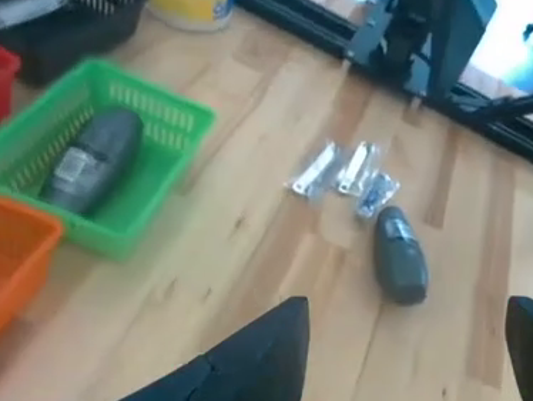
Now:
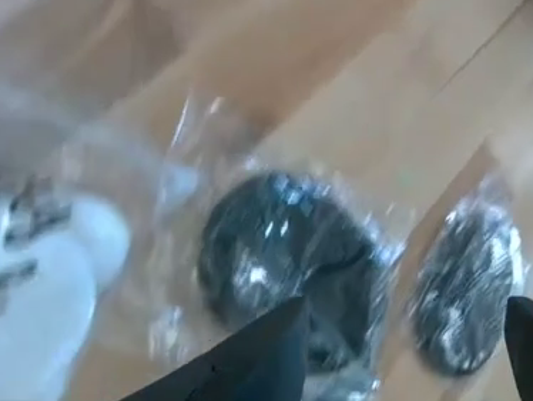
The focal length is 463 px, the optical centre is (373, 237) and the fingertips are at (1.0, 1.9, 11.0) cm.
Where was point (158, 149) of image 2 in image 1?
out of view
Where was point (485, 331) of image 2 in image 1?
out of view
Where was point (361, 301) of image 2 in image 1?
out of view
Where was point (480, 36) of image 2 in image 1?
[355, 370]
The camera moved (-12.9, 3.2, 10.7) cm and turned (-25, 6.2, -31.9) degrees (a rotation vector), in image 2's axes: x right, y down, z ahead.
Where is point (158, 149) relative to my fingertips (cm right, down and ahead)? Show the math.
Same point in image 1: out of view, so can't triangulate
Estimated depth ≈ 16.8 cm
Right of the camera = (x − centre x) × depth ÷ focal length = (158 − 373) × 16.8 ÷ 463 = -7.8 cm
Down from the camera = (y − centre y) × depth ÷ focal length = (149 − 237) × 16.8 ÷ 463 = -3.2 cm
From the fingertips = (right, down, depth) − fingertips = (-7.8, -3.2, 16.8) − (1.0, 1.9, 11.0) = (-8.8, -5.1, 5.8) cm
Between the fingers? no
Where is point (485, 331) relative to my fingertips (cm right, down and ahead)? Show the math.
Same point in image 1: out of view, so can't triangulate
Estimated depth ≈ 27.7 cm
Right of the camera = (x − centre x) × depth ÷ focal length = (485 − 373) × 27.7 ÷ 463 = 6.7 cm
Down from the camera = (y − centre y) × depth ÷ focal length = (331 − 237) × 27.7 ÷ 463 = 5.6 cm
From the fingertips = (right, down, depth) − fingertips = (6.7, 5.6, 27.7) − (1.0, 1.9, 11.0) = (5.7, 3.7, 16.7) cm
Between the fingers? no
